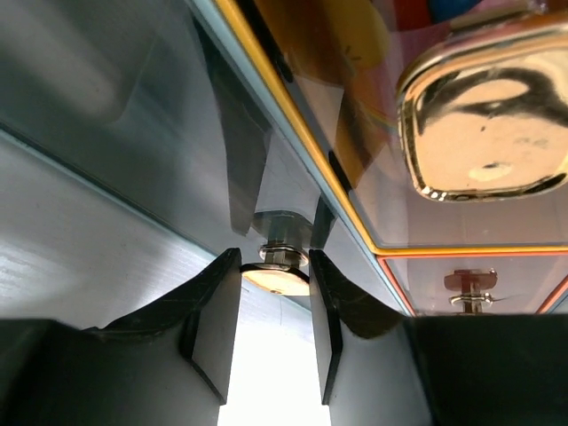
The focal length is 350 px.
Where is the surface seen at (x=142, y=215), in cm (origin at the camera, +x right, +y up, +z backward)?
(-5.7, 0.1, -13.7)

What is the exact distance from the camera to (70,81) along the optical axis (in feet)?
0.337

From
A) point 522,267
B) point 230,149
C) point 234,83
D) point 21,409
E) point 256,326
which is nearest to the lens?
point 21,409

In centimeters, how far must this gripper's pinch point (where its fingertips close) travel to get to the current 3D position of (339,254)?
2.9

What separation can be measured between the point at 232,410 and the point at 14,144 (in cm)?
15.8

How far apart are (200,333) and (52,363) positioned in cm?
4.5

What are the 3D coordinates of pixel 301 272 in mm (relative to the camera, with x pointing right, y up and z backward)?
(6, -24, -149)

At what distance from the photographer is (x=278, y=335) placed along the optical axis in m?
0.234

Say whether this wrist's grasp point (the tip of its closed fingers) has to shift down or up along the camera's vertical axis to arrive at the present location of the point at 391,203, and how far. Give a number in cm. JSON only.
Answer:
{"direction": "up", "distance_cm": 2.0}

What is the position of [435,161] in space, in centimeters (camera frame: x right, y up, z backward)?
(2.6, 1.0, -6.1)

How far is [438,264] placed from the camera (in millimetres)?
143

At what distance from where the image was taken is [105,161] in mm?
118

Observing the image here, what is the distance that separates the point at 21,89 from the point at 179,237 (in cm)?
7.8

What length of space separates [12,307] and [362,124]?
0.345 feet

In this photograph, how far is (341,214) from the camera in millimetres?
114

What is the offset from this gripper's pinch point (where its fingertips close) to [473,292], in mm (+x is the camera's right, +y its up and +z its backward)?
(100, -21, -24)

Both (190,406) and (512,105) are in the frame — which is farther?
(190,406)

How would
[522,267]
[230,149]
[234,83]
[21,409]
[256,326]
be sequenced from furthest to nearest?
[256,326], [522,267], [230,149], [234,83], [21,409]

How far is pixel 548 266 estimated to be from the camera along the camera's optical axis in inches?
5.11

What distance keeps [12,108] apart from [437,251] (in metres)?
0.144

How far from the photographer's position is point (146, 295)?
0.451 feet

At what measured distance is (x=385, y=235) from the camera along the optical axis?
125 mm

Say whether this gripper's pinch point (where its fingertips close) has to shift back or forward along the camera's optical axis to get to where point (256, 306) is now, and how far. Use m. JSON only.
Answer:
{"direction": "forward", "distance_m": 0.063}

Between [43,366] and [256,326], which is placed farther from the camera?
[256,326]

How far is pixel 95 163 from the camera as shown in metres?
0.117

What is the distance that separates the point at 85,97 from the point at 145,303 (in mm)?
78

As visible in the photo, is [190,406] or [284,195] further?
[284,195]
